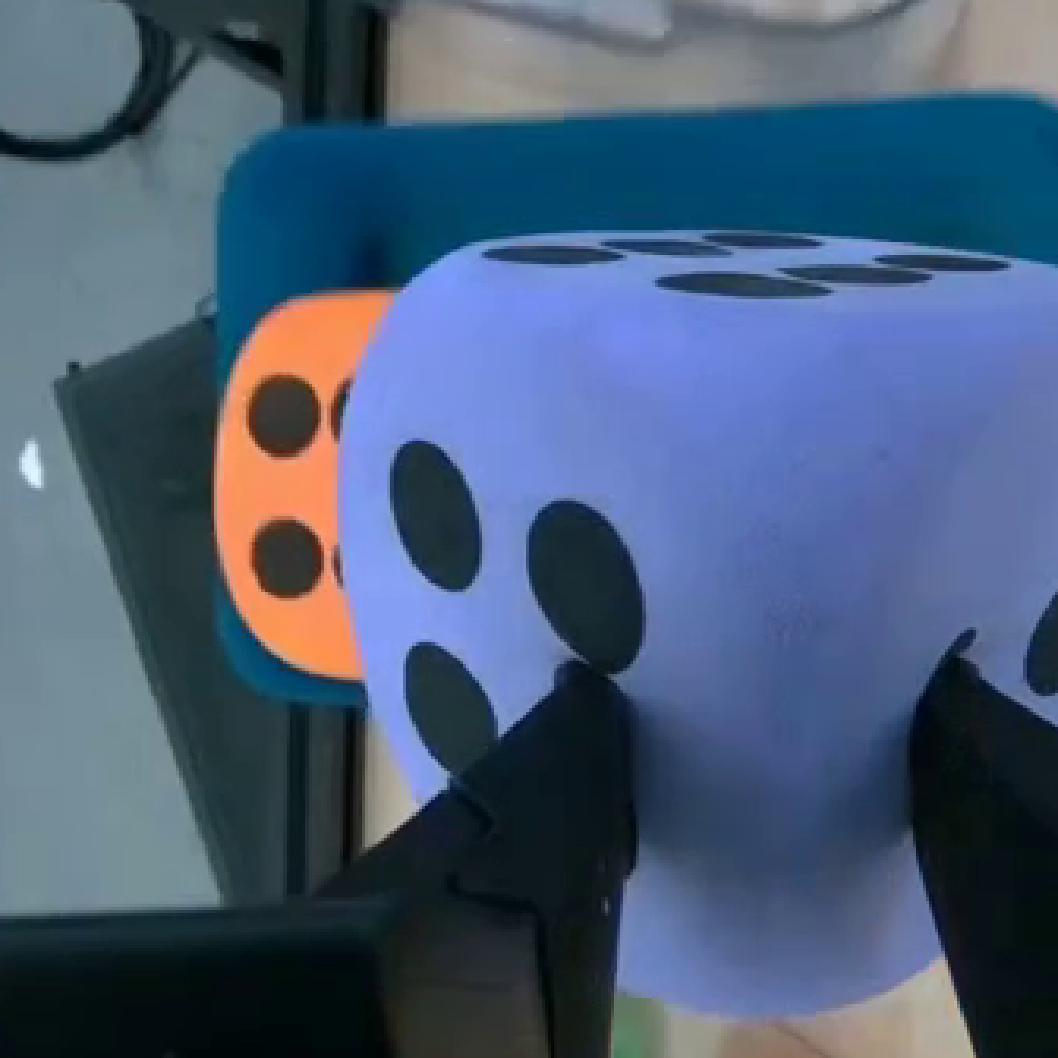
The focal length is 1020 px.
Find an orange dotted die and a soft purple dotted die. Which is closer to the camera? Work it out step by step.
Orange dotted die: at (281, 492), depth ≈ 20.7 cm
Soft purple dotted die: at (757, 480), depth ≈ 8.4 cm
Compare the depths: 8.4 < 20.7
Closer to the camera: soft purple dotted die
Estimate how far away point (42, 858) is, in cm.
137.8
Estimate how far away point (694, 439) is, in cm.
8.5
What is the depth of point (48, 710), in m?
1.363
